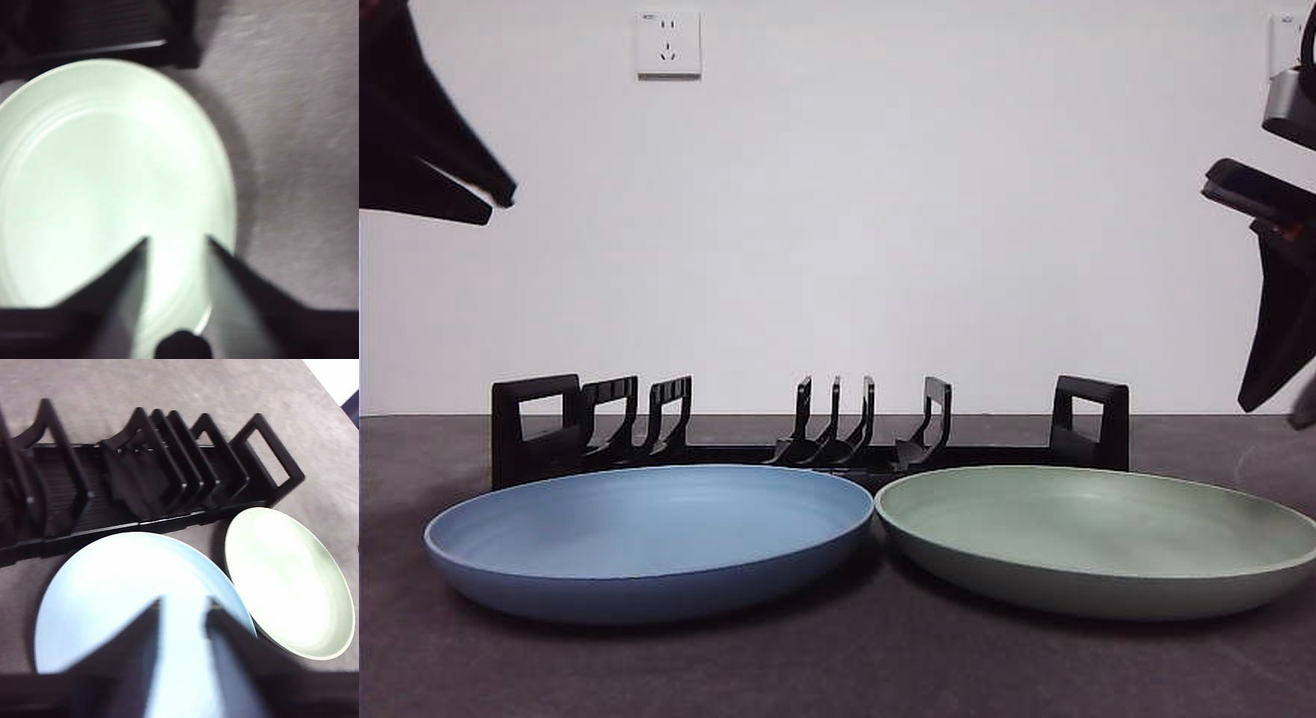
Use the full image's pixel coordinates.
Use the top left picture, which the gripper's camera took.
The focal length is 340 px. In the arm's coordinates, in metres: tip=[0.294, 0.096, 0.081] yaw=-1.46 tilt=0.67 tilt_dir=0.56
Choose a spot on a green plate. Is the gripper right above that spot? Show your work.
Green plate: pixel (91, 180)
Where the gripper would land: (216, 248)
Gap right in the picture ≈ -0.090 m
Gap up in the picture ≈ 0.045 m
Picture right, in the arm's axes = (cos(yaw), sin(yaw)) = (cos(-1.46), sin(-1.46)) = (0.111, -0.994)
Picture up, in the arm's axes = (-sin(yaw), cos(yaw)) = (0.994, 0.111)
Move = gap right × picture right + gap up × picture up = -0.090 × (0.111, -0.994) + 0.045 × (0.994, 0.111) = (0.035, 0.094) m
Goal = tip + move = (0.294, 0.096) + (0.035, 0.094) = (0.329, 0.190) m
Length of the move = √(0.035² + 0.094²) = 0.100 m
Lined up (within 0.02 m)? 0.100 ≥ 0.02, so no
